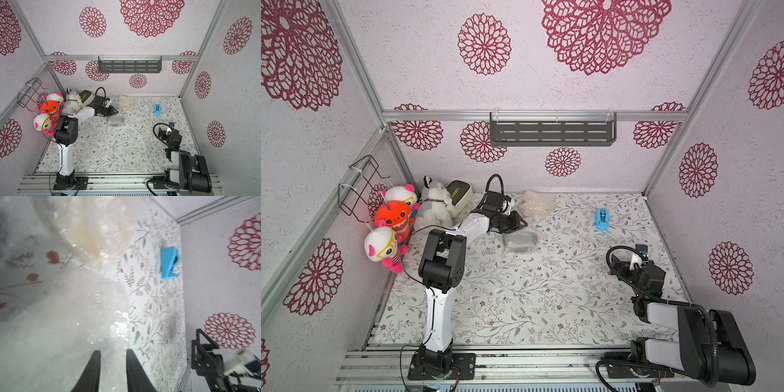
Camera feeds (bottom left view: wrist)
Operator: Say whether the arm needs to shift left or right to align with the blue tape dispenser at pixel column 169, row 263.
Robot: right
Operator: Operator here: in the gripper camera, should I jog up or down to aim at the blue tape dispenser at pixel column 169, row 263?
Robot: up
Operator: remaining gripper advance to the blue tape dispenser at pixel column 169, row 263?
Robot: 27.9 cm
